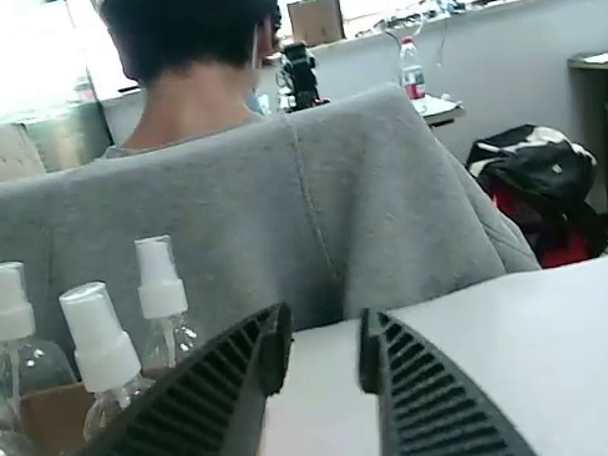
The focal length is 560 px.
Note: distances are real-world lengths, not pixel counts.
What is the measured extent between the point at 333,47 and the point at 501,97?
766mm

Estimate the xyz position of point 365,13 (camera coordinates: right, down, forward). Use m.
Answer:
(0.268, -0.933, 2.430)

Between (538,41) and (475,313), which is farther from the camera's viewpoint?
(538,41)

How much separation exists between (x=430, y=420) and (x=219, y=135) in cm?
37.8

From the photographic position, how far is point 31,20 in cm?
192.3

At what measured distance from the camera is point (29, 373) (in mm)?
339

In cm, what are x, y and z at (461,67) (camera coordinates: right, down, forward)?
(68.2, -69.3, 239.8)

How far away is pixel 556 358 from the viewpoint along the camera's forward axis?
33.5 centimetres

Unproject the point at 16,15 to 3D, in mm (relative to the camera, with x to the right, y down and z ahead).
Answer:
(-912, -677, 1847)

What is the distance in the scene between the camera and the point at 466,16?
234.9 centimetres

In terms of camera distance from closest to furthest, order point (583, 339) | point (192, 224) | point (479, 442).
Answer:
point (479, 442) < point (583, 339) < point (192, 224)

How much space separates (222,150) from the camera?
17.34 inches

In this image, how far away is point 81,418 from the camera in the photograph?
365mm

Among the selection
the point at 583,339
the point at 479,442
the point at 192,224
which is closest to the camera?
the point at 479,442

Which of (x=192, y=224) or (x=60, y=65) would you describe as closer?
(x=192, y=224)

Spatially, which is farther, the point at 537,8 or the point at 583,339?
the point at 537,8

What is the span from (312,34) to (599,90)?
1.274 meters

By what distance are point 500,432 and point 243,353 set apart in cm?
4.7

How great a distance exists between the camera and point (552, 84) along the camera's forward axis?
240.1 centimetres

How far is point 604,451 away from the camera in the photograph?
0.261m

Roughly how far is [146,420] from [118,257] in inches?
15.51

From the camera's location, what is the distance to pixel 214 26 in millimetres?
576

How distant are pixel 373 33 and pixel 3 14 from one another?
134.9 cm
